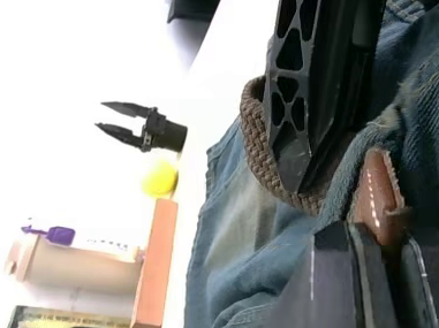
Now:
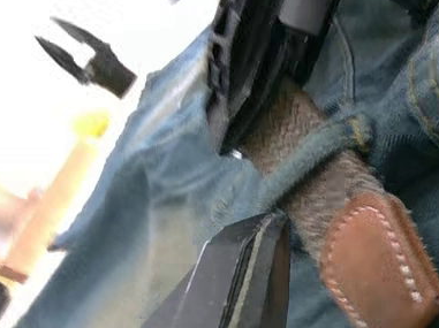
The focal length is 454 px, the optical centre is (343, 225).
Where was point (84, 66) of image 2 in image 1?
[140, 133]
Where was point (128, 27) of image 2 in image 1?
[164, 87]
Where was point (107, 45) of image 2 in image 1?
[154, 109]
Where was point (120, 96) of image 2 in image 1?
[179, 151]
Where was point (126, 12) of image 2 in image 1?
[158, 75]
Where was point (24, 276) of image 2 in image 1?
out of view
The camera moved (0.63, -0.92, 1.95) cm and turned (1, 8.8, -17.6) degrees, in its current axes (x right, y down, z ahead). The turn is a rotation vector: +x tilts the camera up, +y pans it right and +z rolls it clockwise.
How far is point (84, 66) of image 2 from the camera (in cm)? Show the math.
Match in image 1: (140, 133)
Lens distortion: small
Without the rotation = (140, 133) rotated by (-1, -8.8, 17.6) degrees = (92, 62)
Shift in x = 92 - 84 = 8 px, too small to triangulate
Depth by eye: about 69.2 cm
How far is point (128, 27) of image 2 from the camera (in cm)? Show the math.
Match in image 1: (164, 87)
Lens distortion: small
Without the rotation = (164, 87) rotated by (-1, -8.8, 17.6) degrees = (134, 25)
Shift in x = 134 - 128 = 6 px, too small to triangulate
Depth by eye: about 80.2 cm
